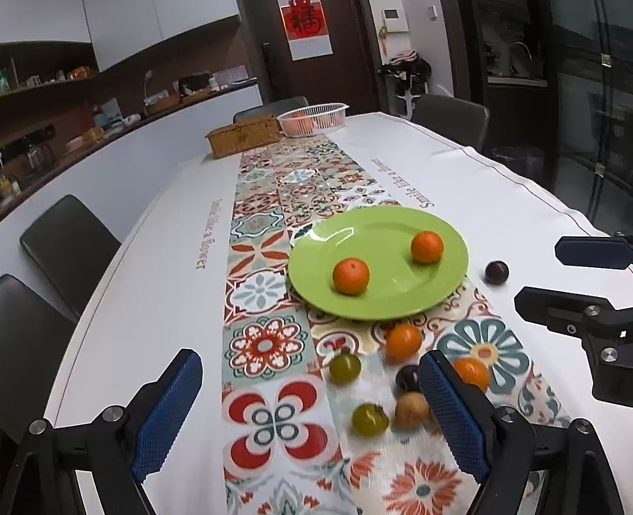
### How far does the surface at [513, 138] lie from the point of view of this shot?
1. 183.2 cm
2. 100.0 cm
1

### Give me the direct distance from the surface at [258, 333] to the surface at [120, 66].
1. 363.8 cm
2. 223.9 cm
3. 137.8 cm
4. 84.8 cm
2

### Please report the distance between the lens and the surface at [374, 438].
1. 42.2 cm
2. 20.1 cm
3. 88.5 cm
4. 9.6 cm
2

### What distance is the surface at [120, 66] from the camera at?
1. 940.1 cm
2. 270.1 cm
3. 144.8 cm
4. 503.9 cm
3

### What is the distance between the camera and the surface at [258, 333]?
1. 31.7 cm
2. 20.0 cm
1

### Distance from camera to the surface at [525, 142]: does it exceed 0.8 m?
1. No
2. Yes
2

